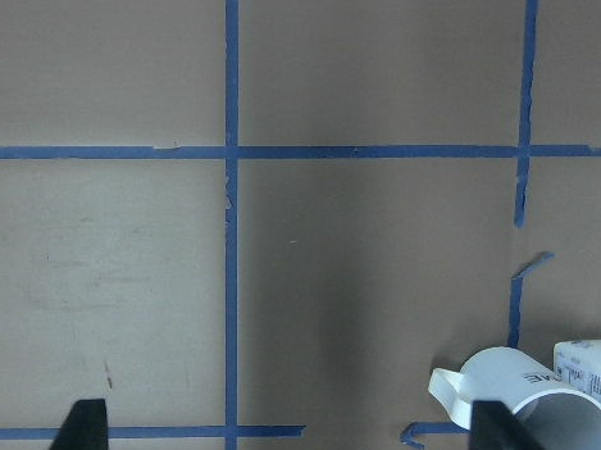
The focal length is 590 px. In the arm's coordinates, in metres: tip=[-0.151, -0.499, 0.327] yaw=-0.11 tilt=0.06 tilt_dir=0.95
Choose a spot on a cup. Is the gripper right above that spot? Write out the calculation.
Cup: pixel (563, 417)
Where the gripper would land: (245, 246)
Gap right in the picture ≈ 0.244 m
Gap up in the picture ≈ -0.135 m
Picture right, in the arm's axes = (cos(yaw), sin(yaw)) = (cos(-0.11), sin(-0.11)) = (0.994, -0.110)
Picture up, in the arm's axes = (-sin(yaw), cos(yaw)) = (0.110, 0.994)
Move = gap right × picture right + gap up × picture up = 0.244 × (0.994, -0.110) + (-0.135) × (0.110, 0.994) = (0.228, -0.161) m
Goal = tip + move = (-0.151, -0.499) + (0.228, -0.161) = (0.077, -0.660) m
Length of the move = √(0.228² + (-0.161)²) = 0.279 m
Lined up (within 0.02 m)? 0.279 ≥ 0.02, so no
